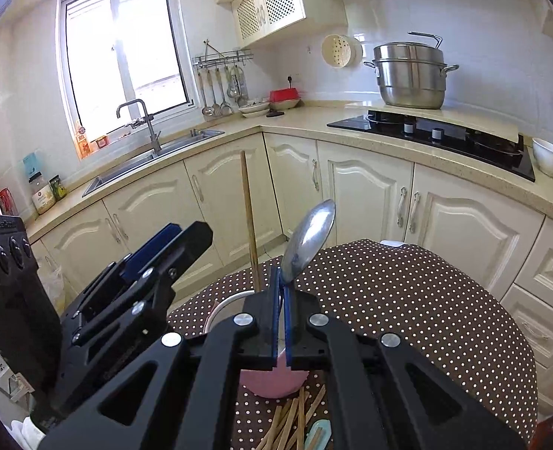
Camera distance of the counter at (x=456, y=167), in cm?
~41.9 centimetres
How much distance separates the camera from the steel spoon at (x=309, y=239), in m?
~0.093 metres
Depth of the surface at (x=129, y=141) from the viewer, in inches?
~48.1 inches
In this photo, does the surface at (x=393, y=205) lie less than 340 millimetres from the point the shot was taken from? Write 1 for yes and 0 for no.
0
